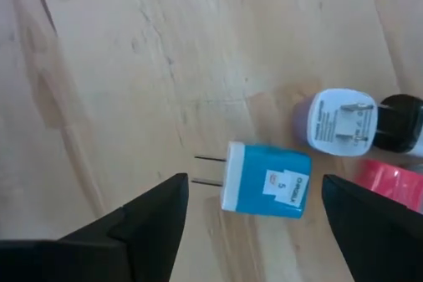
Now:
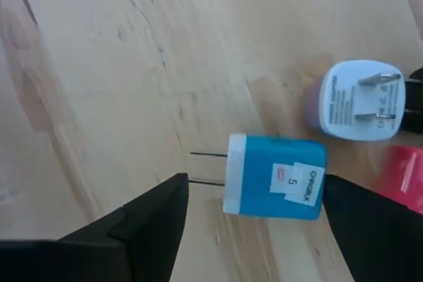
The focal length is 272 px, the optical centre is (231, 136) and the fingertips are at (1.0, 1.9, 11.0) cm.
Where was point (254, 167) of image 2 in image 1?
[250, 172]
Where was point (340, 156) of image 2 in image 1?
[321, 165]
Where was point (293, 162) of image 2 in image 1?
[283, 170]
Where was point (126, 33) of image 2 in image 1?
[139, 45]
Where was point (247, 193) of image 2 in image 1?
[243, 194]
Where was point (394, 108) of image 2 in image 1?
[368, 131]
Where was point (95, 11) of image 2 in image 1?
[112, 22]
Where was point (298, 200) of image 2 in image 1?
[286, 201]
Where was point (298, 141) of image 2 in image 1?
[287, 152]
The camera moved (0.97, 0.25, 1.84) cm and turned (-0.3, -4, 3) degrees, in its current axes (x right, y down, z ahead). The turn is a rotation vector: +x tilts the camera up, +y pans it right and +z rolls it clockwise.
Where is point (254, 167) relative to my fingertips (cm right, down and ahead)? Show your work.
Match in image 1: (250, 172)
Lens distortion: small
Without the rotation = (250, 172) rotated by (0.3, 4, -3) degrees = (271, 169)
Disparity in x = 271 - 254 = 17 px
Pixels from centre = 271 - 231 = 40 px
Depth = (focal length * move right - pixels from centre * move ahead) / disparity = (272 * 0.97 - 40 * 1.84) / 17 = (263.84 - 73.6) / 17 = 190.24 / 17 = 11.2 cm
Right of the camera = (x - centre x) * depth / focal length = (254 - 231) * 11.2 / 272 = 0.9 cm
Down from the camera = (y - centre y) * depth / focal length = (167 - 136) * 11.2 / 272 = 1.3 cm
Offset = (right, down, depth) - fingertips = (0.9, 1.3, 11.2) - (1.0, 1.9, 11.0) = (-0.1, -0.6, 0.2) cm
Between the fingers? yes
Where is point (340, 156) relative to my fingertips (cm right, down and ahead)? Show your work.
Match in image 1: (321, 165)
Lens distortion: small
Without the rotation = (321, 165) rotated by (0.3, 4, -3) degrees = (344, 159)
Disparity in x = 344 - 340 = 4 px, too small to triangulate
Estimated depth ≈ 13.7 cm
Right of the camera = (x - centre x) * depth / focal length = (340 - 231) * 13.7 / 272 = 5.5 cm
Down from the camera = (y - centre y) * depth / focal length = (156 - 136) * 13.7 / 272 = 1.0 cm
Offset = (right, down, depth) - fingertips = (5.5, 1.0, 13.7) - (1.0, 1.9, 11.0) = (4.5, -0.9, 2.7) cm
Between the fingers? no
